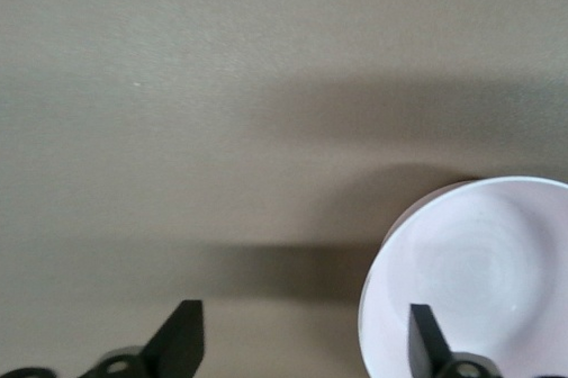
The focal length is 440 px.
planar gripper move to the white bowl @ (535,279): Right 11.4 centimeters and up 0.2 centimeters.
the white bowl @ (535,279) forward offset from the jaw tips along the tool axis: 5.8 centimeters.
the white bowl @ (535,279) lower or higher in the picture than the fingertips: Higher.
